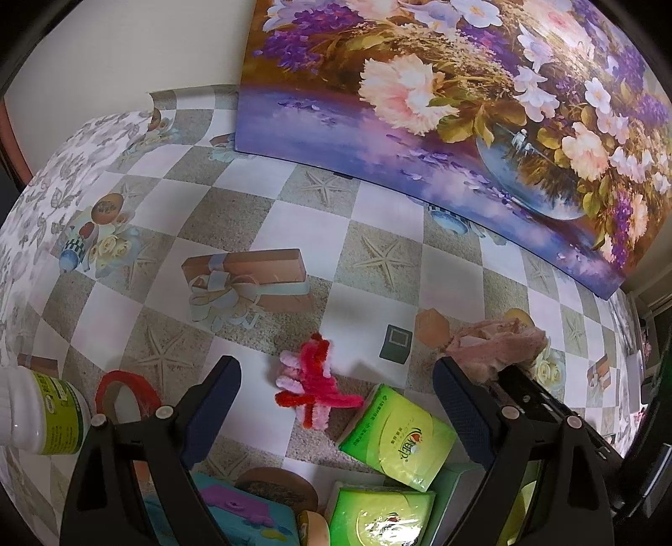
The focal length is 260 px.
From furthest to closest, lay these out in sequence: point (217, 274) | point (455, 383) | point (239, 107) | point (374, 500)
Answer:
1. point (239, 107)
2. point (217, 274)
3. point (374, 500)
4. point (455, 383)

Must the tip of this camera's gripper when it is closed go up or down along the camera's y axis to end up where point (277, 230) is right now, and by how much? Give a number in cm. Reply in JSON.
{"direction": "up", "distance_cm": 8.1}

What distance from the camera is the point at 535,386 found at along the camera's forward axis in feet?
0.410

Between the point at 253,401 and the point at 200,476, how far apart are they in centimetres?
6.6

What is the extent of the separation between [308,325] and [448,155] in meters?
0.194

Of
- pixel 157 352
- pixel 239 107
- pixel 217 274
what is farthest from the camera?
pixel 239 107

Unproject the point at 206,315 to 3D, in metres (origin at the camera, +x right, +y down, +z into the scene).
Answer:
(-0.088, 0.019, 0.162)

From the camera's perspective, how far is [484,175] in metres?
0.202

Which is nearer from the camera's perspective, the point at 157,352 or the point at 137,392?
the point at 137,392

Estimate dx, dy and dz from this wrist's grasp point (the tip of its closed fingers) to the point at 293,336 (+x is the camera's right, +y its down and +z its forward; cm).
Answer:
(-2.7, -0.3, 3.6)

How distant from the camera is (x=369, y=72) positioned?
15.9cm

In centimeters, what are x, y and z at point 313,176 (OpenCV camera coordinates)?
(-2.0, -10.8, 23.2)

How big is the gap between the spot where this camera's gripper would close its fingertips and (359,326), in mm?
50

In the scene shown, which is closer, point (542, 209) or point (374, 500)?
point (374, 500)

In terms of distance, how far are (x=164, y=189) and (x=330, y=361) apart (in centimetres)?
22.5

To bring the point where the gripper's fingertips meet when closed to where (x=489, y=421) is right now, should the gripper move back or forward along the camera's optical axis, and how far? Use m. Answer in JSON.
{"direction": "back", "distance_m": 0.066}

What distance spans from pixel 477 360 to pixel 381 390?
0.070 metres

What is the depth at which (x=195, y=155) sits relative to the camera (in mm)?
227

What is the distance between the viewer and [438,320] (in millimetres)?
187

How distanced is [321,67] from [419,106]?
9.2cm

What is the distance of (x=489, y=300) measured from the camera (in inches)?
8.02

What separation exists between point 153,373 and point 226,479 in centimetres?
8.6

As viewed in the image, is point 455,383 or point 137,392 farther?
point 137,392

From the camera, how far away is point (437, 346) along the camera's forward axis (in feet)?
0.585

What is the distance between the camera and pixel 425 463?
0.395 ft

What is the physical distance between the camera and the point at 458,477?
110 millimetres

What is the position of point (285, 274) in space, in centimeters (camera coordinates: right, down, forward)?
(-3.6, -1.0, 18.4)
